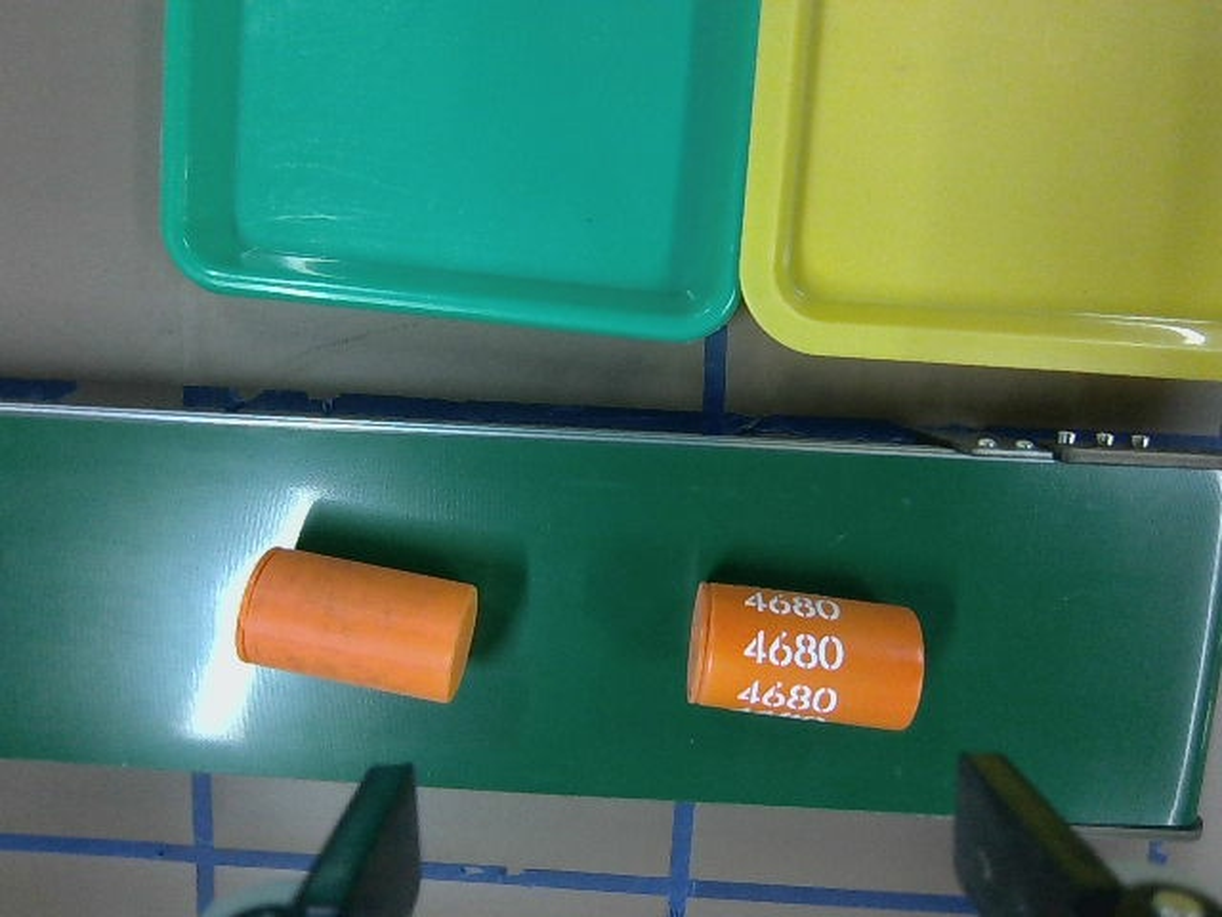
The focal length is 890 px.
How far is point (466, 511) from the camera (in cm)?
34.7
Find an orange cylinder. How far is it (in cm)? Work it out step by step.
Position in the image: (319, 616)
Edges: (244, 599), (468, 646)
Size in pixels = sqrt((468 - 244)**2 + (646 - 599)**2) = 229 px
True size ~ 8.3 cm
Depth = focal length * true size / size in pixels = 890 * 8.3 / 229 = 32.3 cm
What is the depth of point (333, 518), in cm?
34.9
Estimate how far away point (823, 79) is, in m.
0.378
